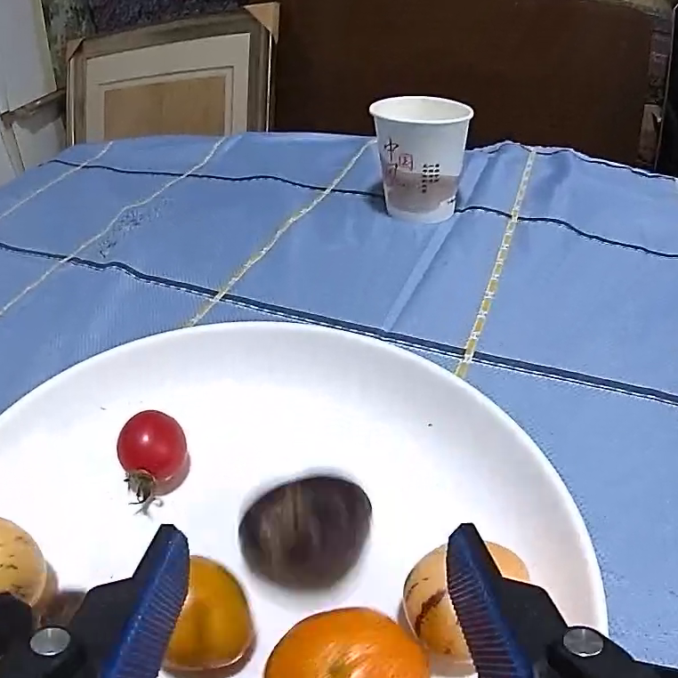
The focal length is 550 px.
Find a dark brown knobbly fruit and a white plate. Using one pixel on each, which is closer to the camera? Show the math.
Dark brown knobbly fruit: pixel (304, 530), depth ≈ 17.4 cm
White plate: pixel (270, 402), depth ≈ 24.0 cm
Depths: 17.4 < 24.0
Closer: dark brown knobbly fruit
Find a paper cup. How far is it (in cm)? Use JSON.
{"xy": [423, 133], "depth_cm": 33.0}
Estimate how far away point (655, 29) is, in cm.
75.4
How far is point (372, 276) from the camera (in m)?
0.340
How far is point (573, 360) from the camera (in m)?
0.272
